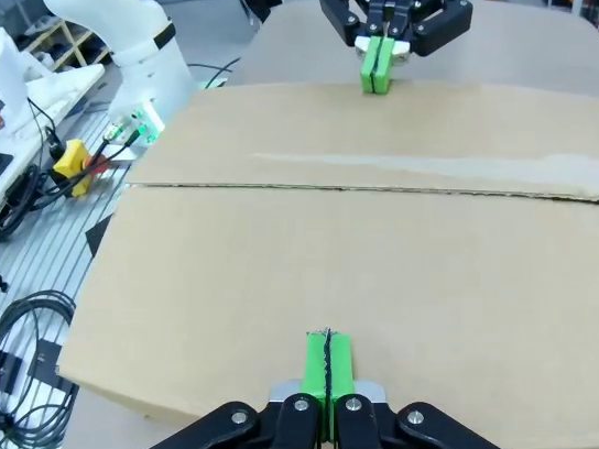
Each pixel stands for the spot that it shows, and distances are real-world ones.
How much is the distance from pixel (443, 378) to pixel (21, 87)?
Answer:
34.2 inches.
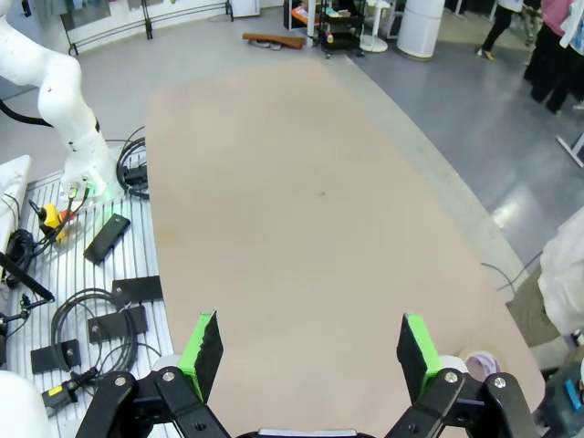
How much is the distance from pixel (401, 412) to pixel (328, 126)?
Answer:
26.6 inches.
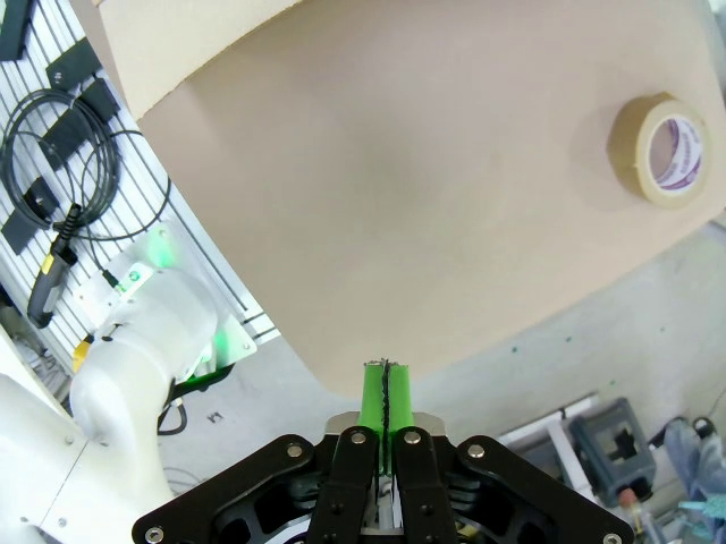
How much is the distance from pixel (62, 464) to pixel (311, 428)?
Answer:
60.1 inches.
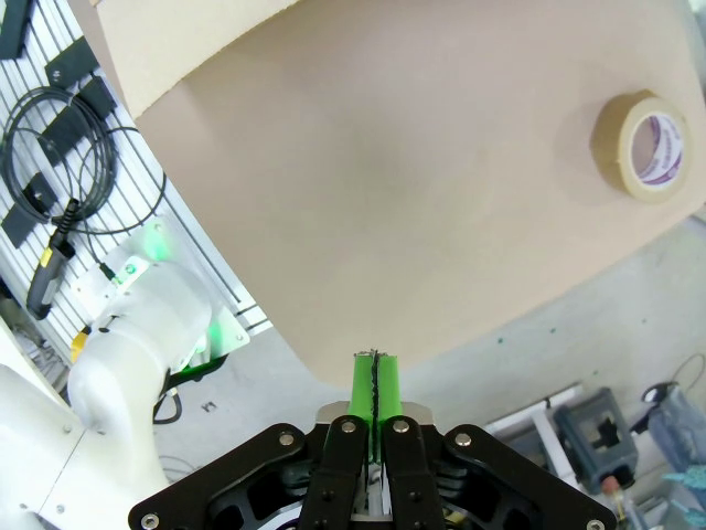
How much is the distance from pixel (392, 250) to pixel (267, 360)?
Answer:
50.4 inches.
